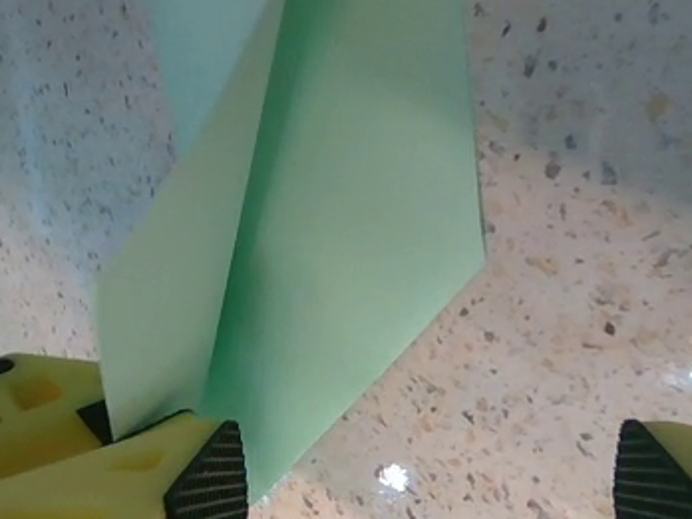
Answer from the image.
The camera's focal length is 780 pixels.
Calculate the end-effector-frame translation, excluding approach, that aligns the gripper with the plane at <337, 140>. (in cm) Left: 1.8 cm, then up: 0.7 cm.
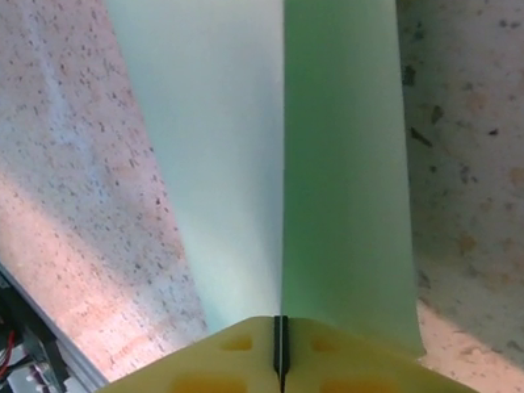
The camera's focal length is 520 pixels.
Calculate the end-effector-frame translation, excluding approach, that aligns the gripper with the sheet at <234, 69>. (in cm) Left: 1.0 cm, then up: 4.2 cm.
